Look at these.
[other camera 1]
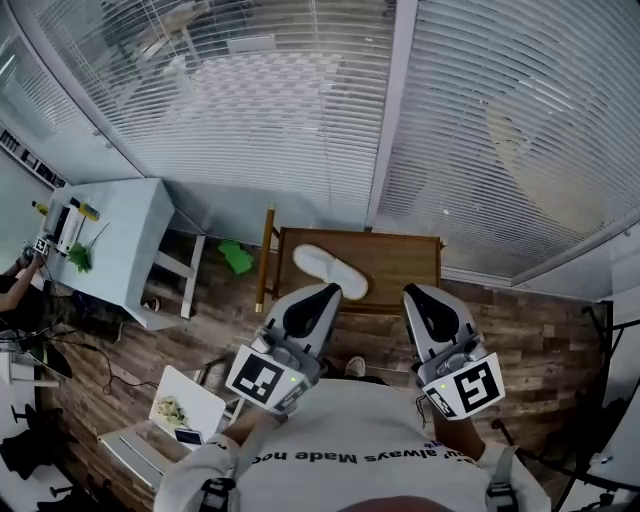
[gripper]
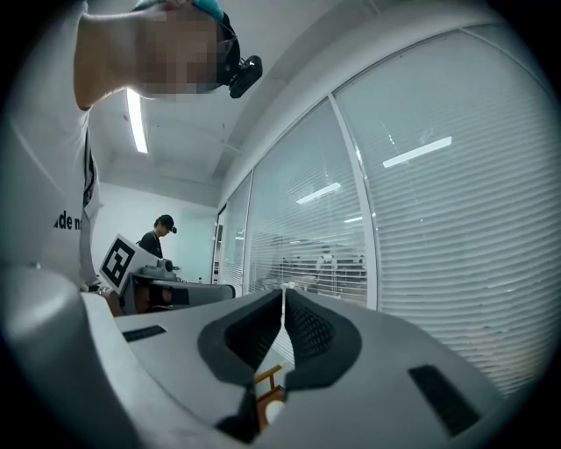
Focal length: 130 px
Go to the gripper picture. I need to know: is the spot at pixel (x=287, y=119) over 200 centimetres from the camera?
no
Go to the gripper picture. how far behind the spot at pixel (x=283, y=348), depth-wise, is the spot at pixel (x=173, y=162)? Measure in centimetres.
171.4
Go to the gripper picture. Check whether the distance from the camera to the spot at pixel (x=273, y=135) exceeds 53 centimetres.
yes
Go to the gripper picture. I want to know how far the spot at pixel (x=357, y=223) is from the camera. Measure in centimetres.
47.6
